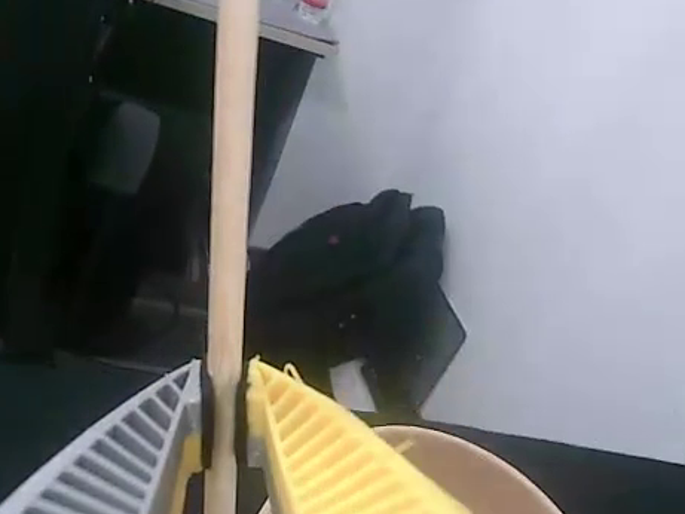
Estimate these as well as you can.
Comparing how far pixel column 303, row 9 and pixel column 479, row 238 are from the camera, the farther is pixel column 303, row 9.
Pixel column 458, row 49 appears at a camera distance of 1.12 meters.
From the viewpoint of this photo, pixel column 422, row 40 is 1.19 meters away.
